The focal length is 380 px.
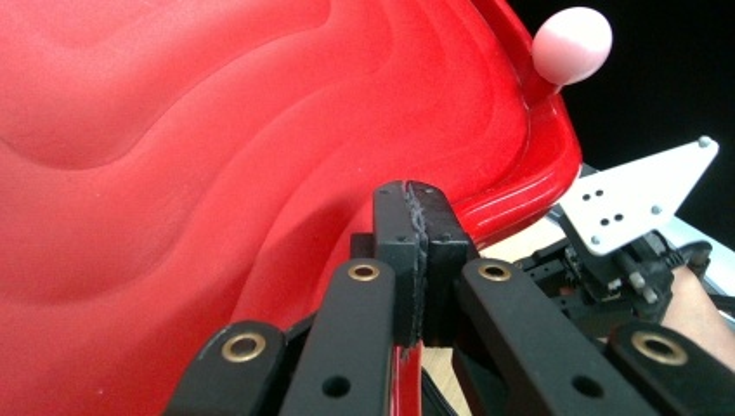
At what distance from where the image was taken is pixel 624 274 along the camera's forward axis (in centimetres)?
21.1

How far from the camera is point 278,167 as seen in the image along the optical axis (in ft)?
0.388

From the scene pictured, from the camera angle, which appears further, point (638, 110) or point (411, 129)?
point (638, 110)

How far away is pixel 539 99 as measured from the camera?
0.582 feet

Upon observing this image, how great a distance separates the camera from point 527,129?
0.582 feet

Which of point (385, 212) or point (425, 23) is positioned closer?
point (385, 212)

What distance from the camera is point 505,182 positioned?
155 mm

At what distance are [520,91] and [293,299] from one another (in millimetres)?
146

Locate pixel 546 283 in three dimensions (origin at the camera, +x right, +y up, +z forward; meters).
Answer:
(0.127, -0.053, 0.266)

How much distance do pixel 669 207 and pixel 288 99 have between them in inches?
7.55

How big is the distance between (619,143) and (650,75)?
191 millimetres

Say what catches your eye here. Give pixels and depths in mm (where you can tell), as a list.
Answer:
- pink ball (571, 44): 155 mm
- red wavy lid (174, 174)

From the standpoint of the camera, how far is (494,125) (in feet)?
0.548

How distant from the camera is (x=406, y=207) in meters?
0.093

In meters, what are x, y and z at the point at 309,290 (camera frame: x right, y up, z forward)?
(-0.018, -0.025, 0.114)

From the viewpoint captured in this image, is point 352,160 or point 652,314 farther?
point 652,314

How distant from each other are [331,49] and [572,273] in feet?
0.700

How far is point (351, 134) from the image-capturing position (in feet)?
0.440
